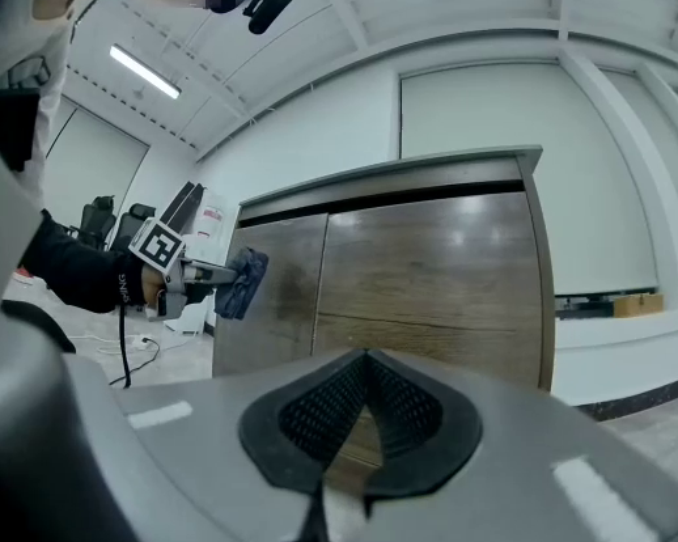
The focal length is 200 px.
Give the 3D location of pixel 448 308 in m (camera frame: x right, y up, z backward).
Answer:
(0.149, -0.054, -0.245)

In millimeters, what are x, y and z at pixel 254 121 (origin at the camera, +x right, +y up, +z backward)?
(-1217, 1978, -2178)

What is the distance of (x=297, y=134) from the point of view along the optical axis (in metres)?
1.54

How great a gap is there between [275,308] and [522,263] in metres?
0.46

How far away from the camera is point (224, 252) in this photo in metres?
1.69

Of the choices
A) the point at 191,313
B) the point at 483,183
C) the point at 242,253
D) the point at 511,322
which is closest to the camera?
the point at 511,322

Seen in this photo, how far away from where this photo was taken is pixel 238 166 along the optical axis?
2.01 m

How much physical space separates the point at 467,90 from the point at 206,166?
375.3cm

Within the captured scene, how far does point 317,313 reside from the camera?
36.7 cm

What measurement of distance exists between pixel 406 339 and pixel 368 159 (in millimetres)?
1114

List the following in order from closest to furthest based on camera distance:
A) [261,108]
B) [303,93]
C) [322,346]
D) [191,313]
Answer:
[322,346]
[191,313]
[303,93]
[261,108]

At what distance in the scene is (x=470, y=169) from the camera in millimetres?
252

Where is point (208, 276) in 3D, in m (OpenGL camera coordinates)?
(-0.240, -0.014, -0.339)

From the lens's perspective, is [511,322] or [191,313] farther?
[191,313]

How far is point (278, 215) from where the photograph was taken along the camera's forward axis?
0.50m

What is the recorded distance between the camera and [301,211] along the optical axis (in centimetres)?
45.4

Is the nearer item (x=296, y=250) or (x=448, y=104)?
(x=296, y=250)

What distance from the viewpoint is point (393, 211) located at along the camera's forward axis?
0.32 metres

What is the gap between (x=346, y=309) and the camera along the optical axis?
1.097ft

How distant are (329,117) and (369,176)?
1499mm

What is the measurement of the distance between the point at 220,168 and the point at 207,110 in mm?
978

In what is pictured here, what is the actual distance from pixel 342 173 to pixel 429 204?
0.663 feet

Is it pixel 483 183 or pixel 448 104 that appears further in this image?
pixel 448 104
